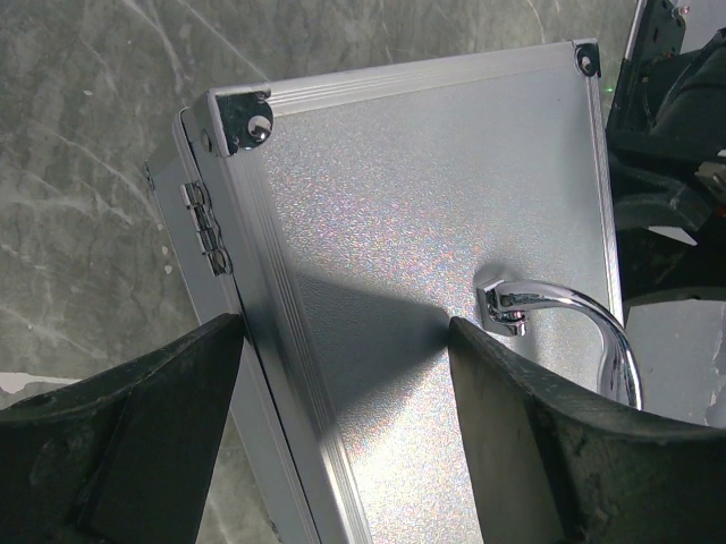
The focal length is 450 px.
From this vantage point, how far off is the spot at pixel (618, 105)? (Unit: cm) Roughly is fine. 45 centimetres from the camera.
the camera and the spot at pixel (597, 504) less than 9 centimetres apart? yep
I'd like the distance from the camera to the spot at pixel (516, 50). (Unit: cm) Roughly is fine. Roughly 15 centimetres.
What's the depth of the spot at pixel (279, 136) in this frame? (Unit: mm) The camera is 115 millimetres from the spot at pixel (279, 136).
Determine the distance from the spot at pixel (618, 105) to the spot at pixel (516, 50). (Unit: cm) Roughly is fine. I'd say 38 centimetres.
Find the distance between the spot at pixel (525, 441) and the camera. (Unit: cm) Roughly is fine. The depth is 9 centimetres.
